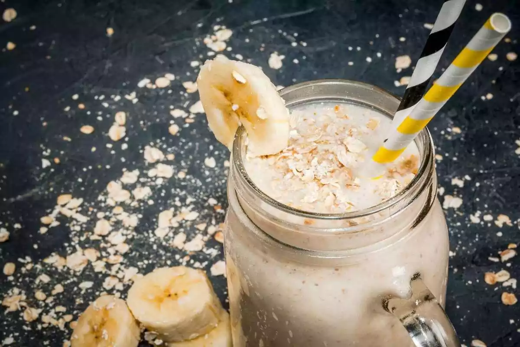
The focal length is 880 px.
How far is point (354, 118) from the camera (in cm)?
35.3
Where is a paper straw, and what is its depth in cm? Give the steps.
Position in the image: (444, 88)
Edge pixels: (378, 163), (506, 16)
Apparent span = √((506 − 378)² + (163 − 16)²) = 195 px
True span ≈ 6.1 cm
Depth = focal length × true span ÷ apparent span = 880 × 6.1 ÷ 195 = 27.5 cm
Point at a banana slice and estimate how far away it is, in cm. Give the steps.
Position in the image: (242, 106)
Edge pixels: (204, 64), (283, 148)
Apparent span = √((283 − 204)² + (148 − 64)²) = 115 px
True span ≈ 4.3 cm
Depth = focal length × true span ÷ apparent span = 880 × 4.3 ÷ 115 = 32.9 cm
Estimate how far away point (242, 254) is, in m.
0.338
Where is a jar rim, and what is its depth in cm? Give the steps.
Position in the image: (362, 213)
Edge pixels: (233, 155), (432, 156)
Apparent span = √((432 − 233)² + (156 − 155)²) = 199 px
True span ≈ 7.0 cm
Depth = focal length × true span ÷ apparent span = 880 × 7.0 ÷ 199 = 31.0 cm
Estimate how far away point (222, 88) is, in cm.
33.8
